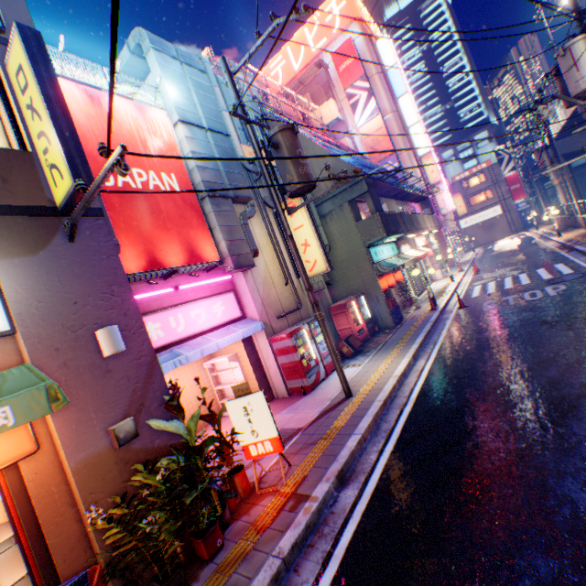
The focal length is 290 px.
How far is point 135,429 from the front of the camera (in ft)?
14.7

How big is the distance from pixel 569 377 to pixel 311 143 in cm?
1371

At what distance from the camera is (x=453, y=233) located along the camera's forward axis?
136 feet

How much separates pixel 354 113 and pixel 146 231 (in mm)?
33267

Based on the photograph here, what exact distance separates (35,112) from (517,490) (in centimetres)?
869

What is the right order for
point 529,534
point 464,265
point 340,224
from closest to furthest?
point 529,534
point 340,224
point 464,265

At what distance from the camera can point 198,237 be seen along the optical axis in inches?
343

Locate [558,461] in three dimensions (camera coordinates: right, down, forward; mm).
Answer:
(3594, 2278, 3973)

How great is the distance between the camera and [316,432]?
6766mm

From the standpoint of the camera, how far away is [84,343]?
4.45 meters

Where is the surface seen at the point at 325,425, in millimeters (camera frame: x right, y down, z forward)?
(771, 3140, 6953)

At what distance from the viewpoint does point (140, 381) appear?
4895 mm

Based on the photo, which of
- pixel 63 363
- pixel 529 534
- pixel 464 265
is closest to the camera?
pixel 529 534

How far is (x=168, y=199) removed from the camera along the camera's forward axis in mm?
8312

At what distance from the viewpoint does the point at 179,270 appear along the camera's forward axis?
312 inches

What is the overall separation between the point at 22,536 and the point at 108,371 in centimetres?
213

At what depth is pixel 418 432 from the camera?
5.71 meters

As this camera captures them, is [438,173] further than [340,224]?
Yes

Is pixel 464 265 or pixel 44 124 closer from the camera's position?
pixel 44 124

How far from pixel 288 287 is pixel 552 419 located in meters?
8.55

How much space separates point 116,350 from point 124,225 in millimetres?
3968

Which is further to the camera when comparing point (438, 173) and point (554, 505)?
point (438, 173)

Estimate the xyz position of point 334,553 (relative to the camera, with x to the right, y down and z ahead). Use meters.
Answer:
(0.55, 3.42, 3.85)
